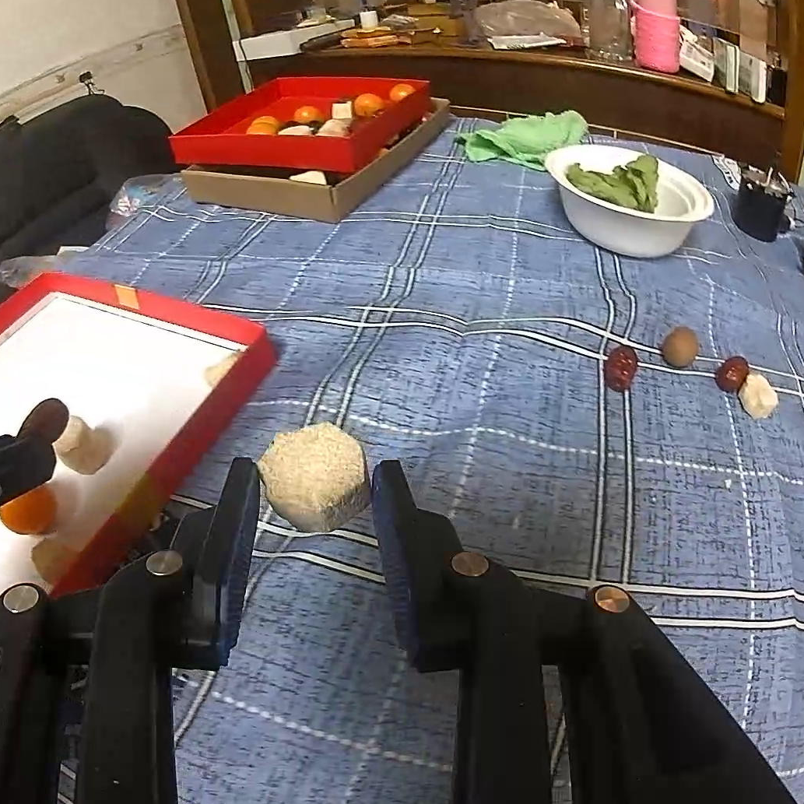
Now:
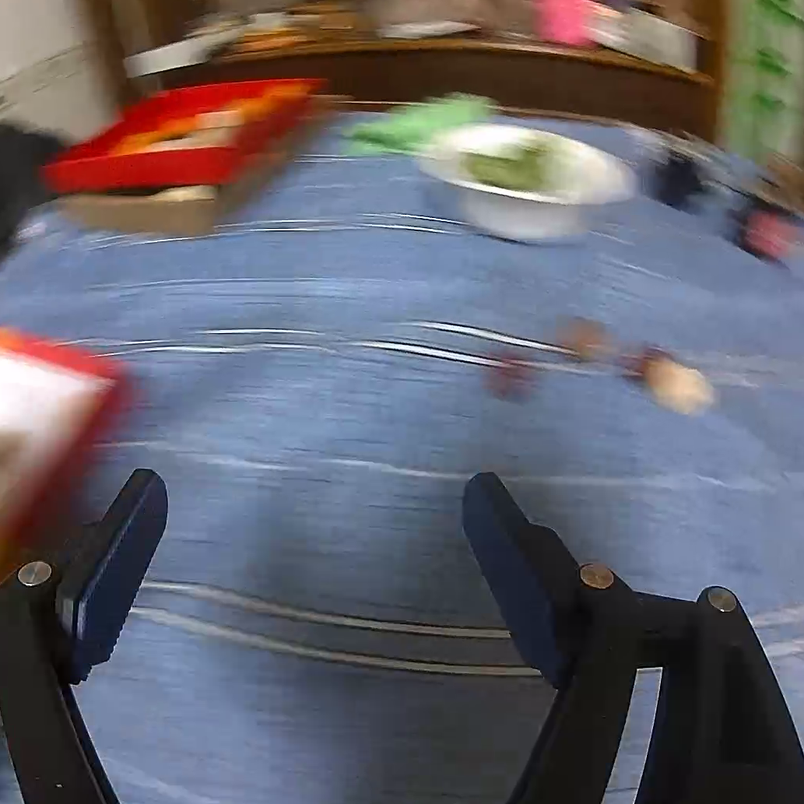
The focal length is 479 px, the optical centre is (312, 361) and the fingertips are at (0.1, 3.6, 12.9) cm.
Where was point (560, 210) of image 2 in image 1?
[658, 228]
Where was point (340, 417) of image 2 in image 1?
[472, 391]
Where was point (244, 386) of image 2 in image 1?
[380, 357]
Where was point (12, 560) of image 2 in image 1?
[148, 517]
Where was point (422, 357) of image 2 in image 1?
[542, 345]
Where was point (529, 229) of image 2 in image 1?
[630, 243]
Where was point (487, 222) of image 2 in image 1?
[593, 232]
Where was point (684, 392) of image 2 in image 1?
[760, 399]
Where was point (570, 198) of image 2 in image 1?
[667, 217]
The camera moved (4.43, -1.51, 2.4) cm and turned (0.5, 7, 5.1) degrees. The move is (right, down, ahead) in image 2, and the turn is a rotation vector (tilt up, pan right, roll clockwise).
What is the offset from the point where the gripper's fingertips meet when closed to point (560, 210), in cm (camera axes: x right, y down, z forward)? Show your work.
Same point in image 1: (658, 228)
Lens distortion: too large to triangulate
Depth ≈ 28.4 cm
Right of the camera ≈ 17.0 cm
Down from the camera ≈ -10.3 cm
Offset = (right, down, depth) − fingertips = (17.0, -10.3, 28.4) − (0.1, 3.6, 12.9) = (16.9, -13.9, 15.5) cm
Between the fingers? no
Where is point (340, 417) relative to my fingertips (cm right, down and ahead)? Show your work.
Same point in image 1: (472, 391)
Lens distortion: too large to triangulate
Depth ≈ 23.3 cm
Right of the camera = (x − centre x) × depth / focal length = (340 − 312) × 23.3 / 479 = 1.4 cm
Down from the camera = (y − centre y) × depth / focal length = (417 − 361) × 23.3 / 479 = 2.7 cm
Offset = (right, down, depth) − fingertips = (1.4, 2.7, 23.3) − (0.1, 3.6, 12.9) = (1.3, -0.9, 10.4) cm
Between the fingers? no
